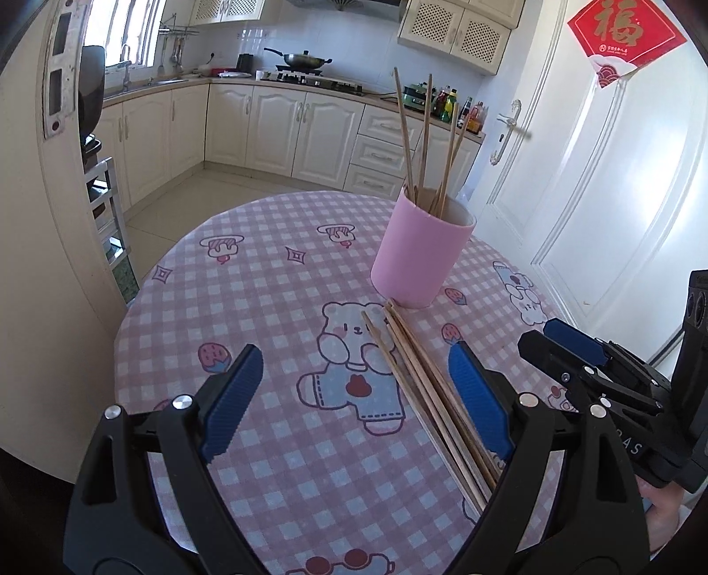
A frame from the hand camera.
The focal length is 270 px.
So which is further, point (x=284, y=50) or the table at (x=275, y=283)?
point (x=284, y=50)
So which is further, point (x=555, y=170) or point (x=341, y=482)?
point (x=555, y=170)
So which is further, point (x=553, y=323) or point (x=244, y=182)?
point (x=244, y=182)
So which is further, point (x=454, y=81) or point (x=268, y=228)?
point (x=454, y=81)
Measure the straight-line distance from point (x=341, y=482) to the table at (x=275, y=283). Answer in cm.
19.4
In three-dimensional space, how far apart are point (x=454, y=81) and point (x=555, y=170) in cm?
178.7
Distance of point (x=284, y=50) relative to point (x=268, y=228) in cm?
232.5
